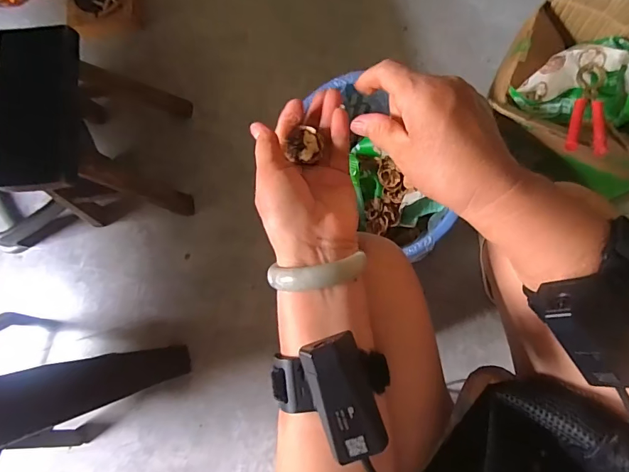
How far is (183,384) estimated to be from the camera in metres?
0.885

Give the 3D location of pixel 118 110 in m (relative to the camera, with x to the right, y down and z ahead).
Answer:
(-0.414, -0.268, 0.917)

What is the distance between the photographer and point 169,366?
818 mm

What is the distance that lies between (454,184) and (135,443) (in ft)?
3.010

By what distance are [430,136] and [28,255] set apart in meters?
1.053

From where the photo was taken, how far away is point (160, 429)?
882 mm

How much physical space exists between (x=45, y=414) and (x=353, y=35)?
2.907 feet

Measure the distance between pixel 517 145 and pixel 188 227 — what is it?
68.8 cm

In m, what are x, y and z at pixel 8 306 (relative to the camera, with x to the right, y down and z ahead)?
(-0.749, 0.174, 1.080)

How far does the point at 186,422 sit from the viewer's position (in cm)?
87.3

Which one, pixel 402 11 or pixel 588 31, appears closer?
pixel 588 31

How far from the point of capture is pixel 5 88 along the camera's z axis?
71.6 centimetres

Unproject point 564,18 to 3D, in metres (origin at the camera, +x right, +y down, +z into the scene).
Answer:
(0.391, -0.338, 0.598)

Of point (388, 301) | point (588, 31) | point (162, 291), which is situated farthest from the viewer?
point (162, 291)

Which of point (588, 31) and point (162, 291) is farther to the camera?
point (162, 291)

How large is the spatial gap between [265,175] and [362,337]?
0.137 m

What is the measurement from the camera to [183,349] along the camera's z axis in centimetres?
84.7

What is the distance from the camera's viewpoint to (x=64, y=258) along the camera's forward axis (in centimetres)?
98.4

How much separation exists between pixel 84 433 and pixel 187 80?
0.797 m

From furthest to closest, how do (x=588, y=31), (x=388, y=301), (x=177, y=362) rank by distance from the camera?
(x=177, y=362)
(x=588, y=31)
(x=388, y=301)

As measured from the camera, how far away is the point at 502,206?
24.4 centimetres

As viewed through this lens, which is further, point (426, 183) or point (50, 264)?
point (50, 264)

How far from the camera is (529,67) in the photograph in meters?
0.579
